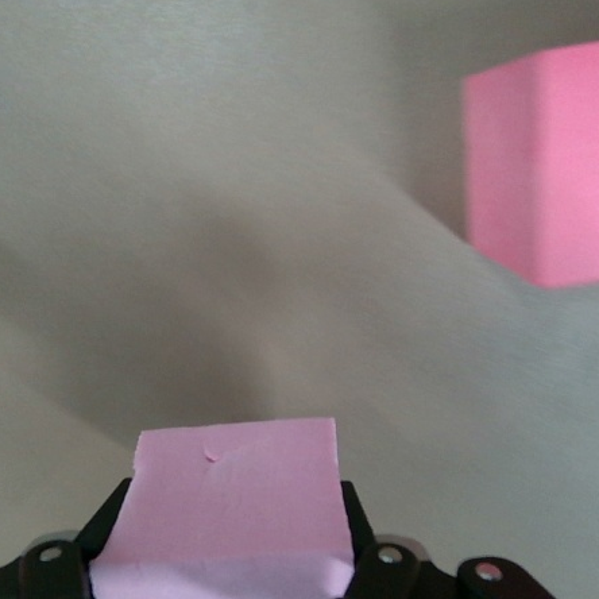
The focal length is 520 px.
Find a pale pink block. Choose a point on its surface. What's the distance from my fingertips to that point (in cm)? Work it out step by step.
Where the fingertips would meet: at (235, 523), depth ≈ 16.4 cm
Pale pink block: at (230, 545), depth ≈ 12.4 cm
Forward = object depth − fingertip depth = 12.4 − 16.4 = -4.0 cm
Right of the fingertips ≈ 0.1 cm
Down from the fingertips ≈ -1.0 cm
Distance = √(forward² + right² + down²) = √((-4.0)² + 0.1² + (-1.0)²) = 4.1 cm
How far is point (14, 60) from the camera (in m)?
0.182
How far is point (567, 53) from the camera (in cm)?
12.1
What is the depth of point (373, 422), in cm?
22.6
